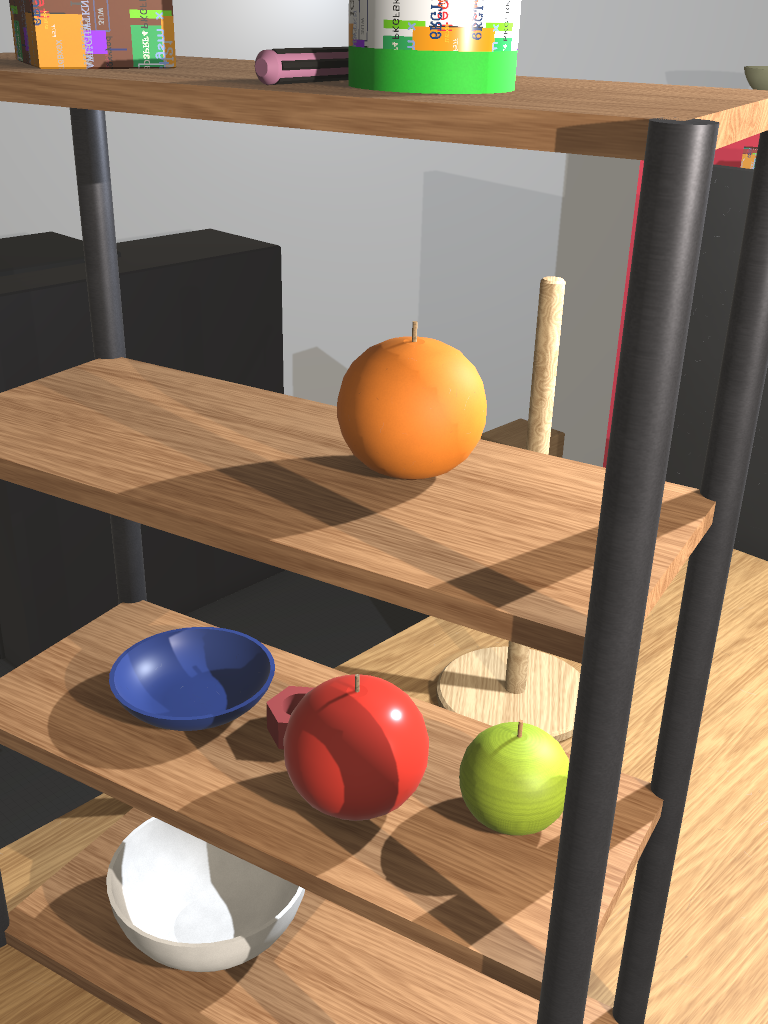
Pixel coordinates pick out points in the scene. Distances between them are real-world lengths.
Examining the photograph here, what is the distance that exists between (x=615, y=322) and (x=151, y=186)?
53.96 inches

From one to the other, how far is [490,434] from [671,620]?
5.808 ft

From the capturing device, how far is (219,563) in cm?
253.4

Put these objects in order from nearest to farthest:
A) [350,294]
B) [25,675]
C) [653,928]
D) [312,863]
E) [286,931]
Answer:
1. [312,863]
2. [653,928]
3. [25,675]
4. [286,931]
5. [350,294]

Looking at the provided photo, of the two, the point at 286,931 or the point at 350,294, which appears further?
the point at 350,294

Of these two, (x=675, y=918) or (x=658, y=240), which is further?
(x=675, y=918)

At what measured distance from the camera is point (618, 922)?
0.799 metres

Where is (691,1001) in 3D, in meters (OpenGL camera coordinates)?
(0.214, -0.340, -0.737)

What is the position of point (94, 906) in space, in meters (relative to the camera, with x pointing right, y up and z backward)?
(-0.214, -0.292, -0.785)

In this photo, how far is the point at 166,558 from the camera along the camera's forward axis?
240.8 cm

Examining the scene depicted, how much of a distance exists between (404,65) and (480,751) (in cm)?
34.9

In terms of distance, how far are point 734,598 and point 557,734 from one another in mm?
374

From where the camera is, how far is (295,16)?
102.72 inches

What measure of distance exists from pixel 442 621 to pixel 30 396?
63.1 cm

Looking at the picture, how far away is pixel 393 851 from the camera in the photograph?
0.576m

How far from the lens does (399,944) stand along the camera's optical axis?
0.760 metres

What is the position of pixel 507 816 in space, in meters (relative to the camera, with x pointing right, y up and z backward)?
(0.066, -0.162, -0.563)

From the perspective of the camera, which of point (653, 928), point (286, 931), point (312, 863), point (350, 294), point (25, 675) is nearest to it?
point (312, 863)

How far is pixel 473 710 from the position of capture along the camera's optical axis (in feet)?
3.315

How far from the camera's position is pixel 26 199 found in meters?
2.673

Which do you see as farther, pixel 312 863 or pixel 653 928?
pixel 653 928

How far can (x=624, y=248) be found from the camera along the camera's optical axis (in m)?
3.031

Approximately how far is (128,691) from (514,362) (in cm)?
256.0
